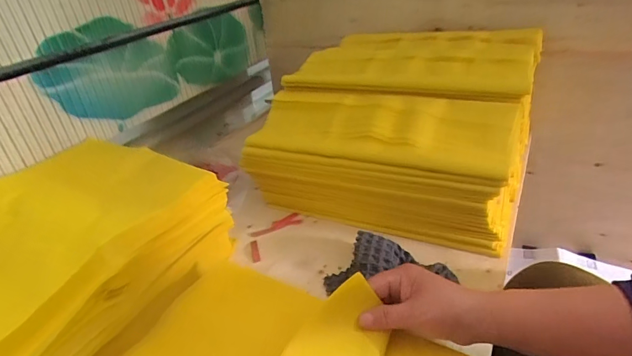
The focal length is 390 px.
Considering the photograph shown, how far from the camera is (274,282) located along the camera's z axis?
1.468ft

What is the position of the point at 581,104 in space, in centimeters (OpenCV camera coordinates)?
(49.1, -13.6, 72.3)

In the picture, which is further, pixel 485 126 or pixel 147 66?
pixel 147 66

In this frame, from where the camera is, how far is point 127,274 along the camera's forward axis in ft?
1.37

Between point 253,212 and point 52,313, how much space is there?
34.0cm

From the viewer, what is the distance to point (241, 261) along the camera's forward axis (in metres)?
0.56

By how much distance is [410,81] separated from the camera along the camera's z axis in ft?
1.85

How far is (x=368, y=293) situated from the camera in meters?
0.36

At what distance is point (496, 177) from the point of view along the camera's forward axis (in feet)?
1.45

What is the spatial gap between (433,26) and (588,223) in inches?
20.91

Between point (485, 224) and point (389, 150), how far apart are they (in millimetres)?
151

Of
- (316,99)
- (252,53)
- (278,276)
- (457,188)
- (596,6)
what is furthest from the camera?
(252,53)

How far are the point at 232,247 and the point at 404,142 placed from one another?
285 mm

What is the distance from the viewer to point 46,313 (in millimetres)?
356

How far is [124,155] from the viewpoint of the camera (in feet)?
1.81

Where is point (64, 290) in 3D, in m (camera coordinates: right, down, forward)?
(-0.235, 0.105, 0.364)

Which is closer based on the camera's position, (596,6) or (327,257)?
(327,257)

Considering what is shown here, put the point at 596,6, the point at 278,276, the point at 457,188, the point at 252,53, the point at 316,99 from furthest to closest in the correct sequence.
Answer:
the point at 252,53 → the point at 596,6 → the point at 316,99 → the point at 278,276 → the point at 457,188

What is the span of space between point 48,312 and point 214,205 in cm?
20.6

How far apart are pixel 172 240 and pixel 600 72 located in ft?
2.49

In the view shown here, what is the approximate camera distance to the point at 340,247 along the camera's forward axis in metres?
0.55

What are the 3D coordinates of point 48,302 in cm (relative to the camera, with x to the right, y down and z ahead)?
(-24.4, 11.3, 35.6)

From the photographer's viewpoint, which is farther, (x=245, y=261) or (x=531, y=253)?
(x=531, y=253)
